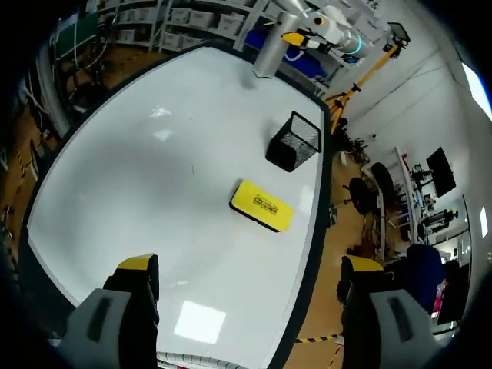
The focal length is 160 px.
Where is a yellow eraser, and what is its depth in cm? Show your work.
Position in the image: (265, 209)
Opposite edges: (235, 191), (289, 223)
Size in pixels = √((289 − 235)² + (223 − 191)²) = 63 px
Real size ≈ 11.1 cm
Depth = focal length × real size ÷ size in pixels = 160 × 11.1 ÷ 63 = 28.2 cm
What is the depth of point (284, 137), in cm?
28.6
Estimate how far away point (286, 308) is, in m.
0.24
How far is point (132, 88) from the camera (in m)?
0.28
